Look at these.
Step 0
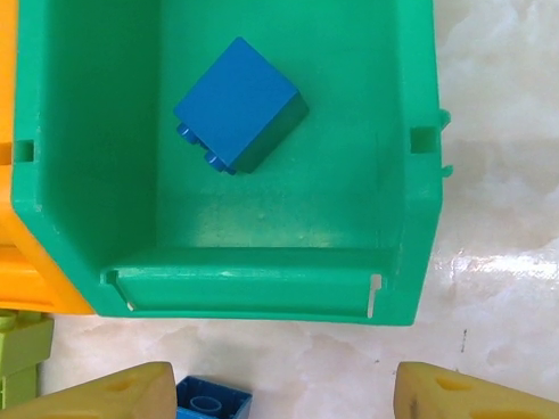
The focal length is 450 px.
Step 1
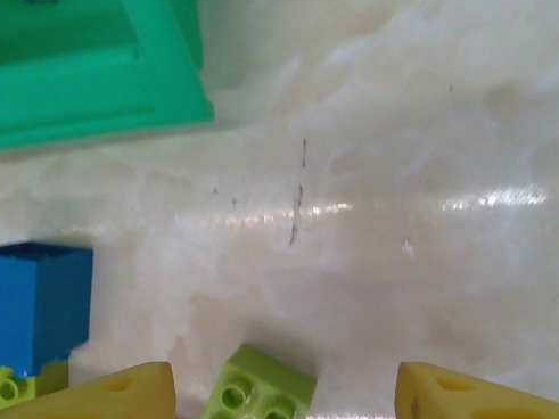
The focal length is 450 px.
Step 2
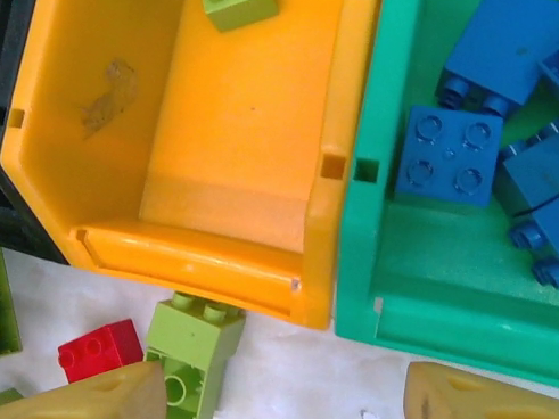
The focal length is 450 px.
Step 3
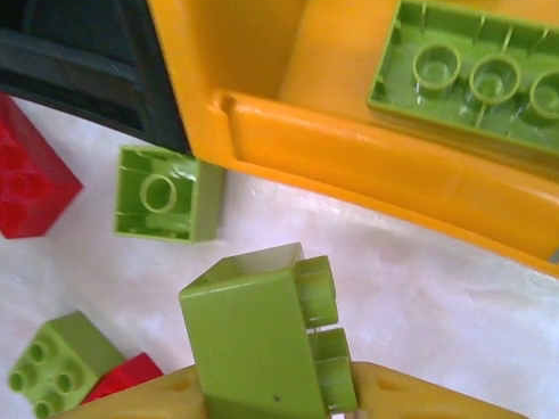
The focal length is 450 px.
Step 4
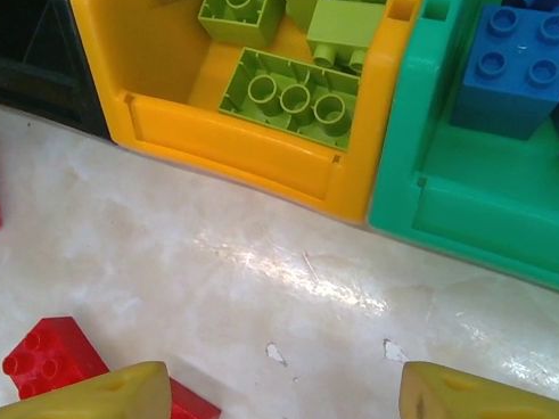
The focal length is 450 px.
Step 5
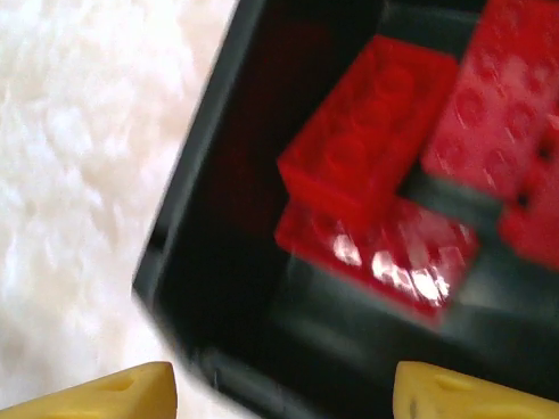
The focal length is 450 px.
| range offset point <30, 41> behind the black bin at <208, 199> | 6 in |
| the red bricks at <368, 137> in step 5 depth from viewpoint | 6 in |
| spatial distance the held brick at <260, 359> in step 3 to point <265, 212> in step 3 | 4 in |
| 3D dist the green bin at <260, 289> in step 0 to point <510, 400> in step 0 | 4 in |
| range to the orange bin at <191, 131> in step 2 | 9 in |
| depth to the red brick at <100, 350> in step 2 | 8 in |
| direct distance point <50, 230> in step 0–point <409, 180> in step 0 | 4 in |
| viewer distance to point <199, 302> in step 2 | 8 in |
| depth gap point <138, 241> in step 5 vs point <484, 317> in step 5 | 3 in |
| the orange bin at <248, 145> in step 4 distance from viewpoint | 7 in |
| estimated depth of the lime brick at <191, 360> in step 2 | 7 in |
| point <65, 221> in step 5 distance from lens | 10 in |
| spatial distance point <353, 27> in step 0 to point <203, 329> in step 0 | 6 in |
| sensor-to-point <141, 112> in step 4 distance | 7 in |
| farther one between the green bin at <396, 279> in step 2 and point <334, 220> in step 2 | the green bin at <396, 279> in step 2 |
